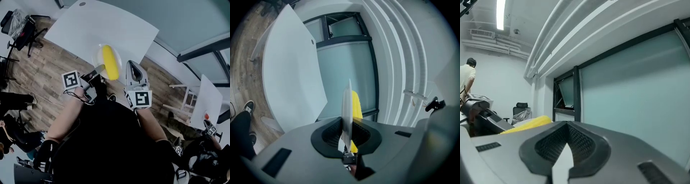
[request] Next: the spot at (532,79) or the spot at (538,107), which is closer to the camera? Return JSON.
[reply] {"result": "spot at (538,107)"}
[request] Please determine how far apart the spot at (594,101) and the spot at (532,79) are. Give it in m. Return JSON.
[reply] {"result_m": 2.57}
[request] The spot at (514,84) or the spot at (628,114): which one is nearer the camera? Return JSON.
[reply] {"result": "spot at (628,114)"}
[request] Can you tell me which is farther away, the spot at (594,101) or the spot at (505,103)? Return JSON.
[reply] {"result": "spot at (505,103)"}
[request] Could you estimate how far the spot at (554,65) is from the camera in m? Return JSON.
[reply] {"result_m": 1.48}
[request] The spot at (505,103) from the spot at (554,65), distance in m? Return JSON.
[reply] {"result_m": 2.19}
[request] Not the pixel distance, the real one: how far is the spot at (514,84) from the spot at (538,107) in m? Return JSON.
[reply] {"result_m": 1.26}
